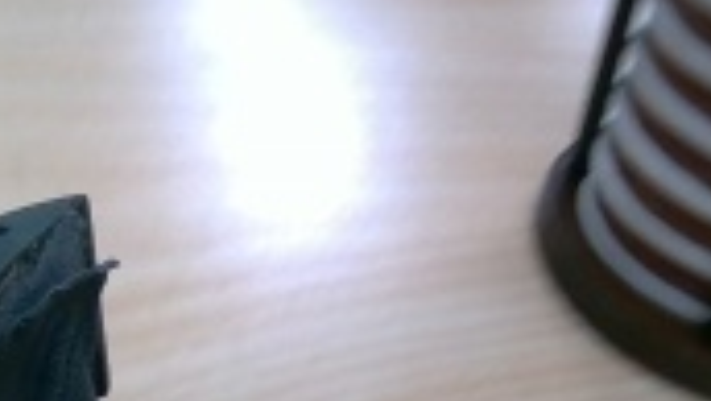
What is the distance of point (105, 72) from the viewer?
0.283m

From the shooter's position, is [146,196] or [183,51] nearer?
[146,196]

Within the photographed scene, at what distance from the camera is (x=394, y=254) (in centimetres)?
23.1

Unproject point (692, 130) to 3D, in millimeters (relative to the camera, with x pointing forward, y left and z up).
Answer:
(190, -73, 15)

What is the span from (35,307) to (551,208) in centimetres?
17.5

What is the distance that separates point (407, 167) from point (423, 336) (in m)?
0.069

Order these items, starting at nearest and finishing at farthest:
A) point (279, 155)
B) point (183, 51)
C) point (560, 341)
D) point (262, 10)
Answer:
1. point (560, 341)
2. point (279, 155)
3. point (183, 51)
4. point (262, 10)

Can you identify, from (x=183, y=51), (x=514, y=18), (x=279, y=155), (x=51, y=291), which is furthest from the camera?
(x=514, y=18)

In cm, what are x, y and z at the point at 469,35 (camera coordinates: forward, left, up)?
(34.0, -4.3, 6.2)

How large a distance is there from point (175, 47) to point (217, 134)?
53 mm

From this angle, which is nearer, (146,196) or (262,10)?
(146,196)

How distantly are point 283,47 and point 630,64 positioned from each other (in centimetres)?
13.4

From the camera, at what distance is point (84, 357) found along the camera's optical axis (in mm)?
92

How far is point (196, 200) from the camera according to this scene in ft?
0.783

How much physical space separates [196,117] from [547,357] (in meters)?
0.127

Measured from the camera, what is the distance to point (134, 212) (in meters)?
0.231

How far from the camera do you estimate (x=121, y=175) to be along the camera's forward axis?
0.797ft

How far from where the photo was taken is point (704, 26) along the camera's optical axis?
0.604 ft

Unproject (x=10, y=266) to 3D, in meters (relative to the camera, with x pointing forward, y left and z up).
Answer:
(0.081, 0.031, -0.006)

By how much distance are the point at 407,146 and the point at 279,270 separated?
7.0 centimetres

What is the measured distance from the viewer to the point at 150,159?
0.251m

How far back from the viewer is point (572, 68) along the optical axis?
1.078 ft
